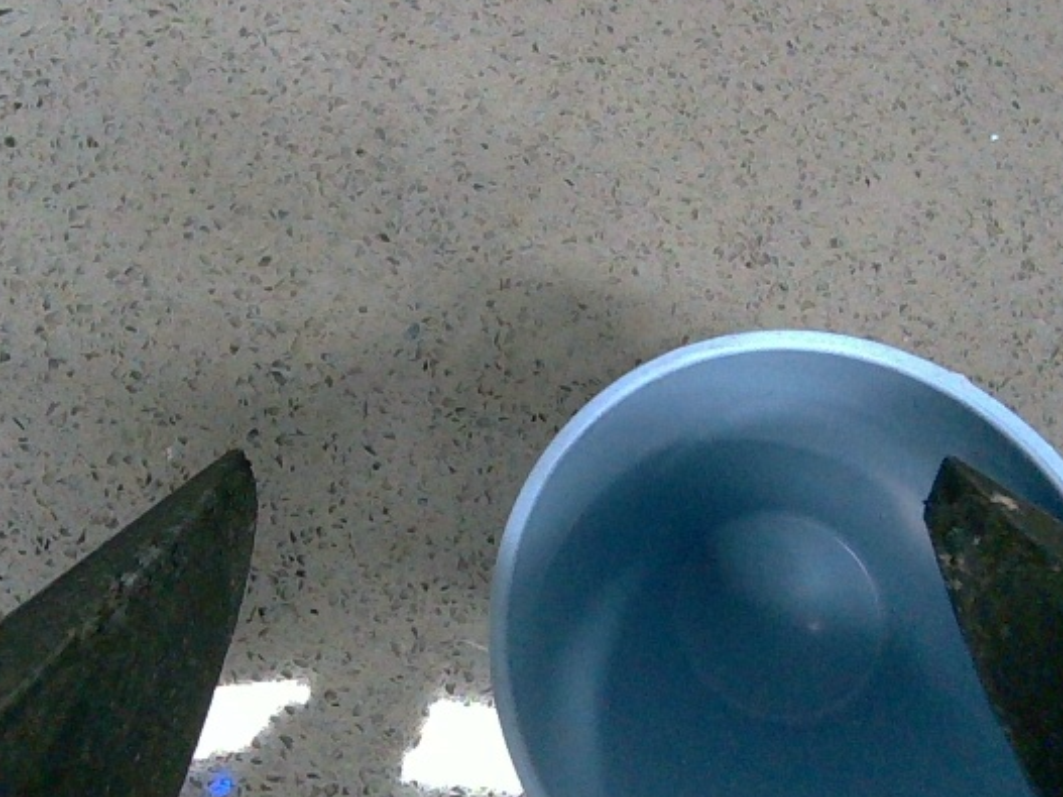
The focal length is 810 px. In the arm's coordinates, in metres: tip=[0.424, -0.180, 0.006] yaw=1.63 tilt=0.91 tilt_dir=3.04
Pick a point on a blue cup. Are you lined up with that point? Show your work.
Blue cup: pixel (725, 624)
Spot straight below the gripper: (559, 505)
Error right in the image ~ 0.051 m
Error up in the image ~ -0.014 m
Image right, in the arm's axes = (cos(yaw), sin(yaw)) = (cos(1.63), sin(1.63)) = (-0.059, 0.998)
Image up, in the arm's axes = (-sin(yaw), cos(yaw)) = (-0.998, -0.059)
Move = error right * image right + error up * image up = 0.051 * (-0.059, 0.998) + (-0.014) * (-0.998, -0.059) = (0.011, 0.052) m
Target = tip + move = (0.424, -0.180) + (0.011, 0.052) = (0.435, -0.128) m
Distance to move = sqrt(0.011**2 + 0.052**2) = 0.053 m
Lined up (within 0.02 m)? 0.053 >= 0.02, so no
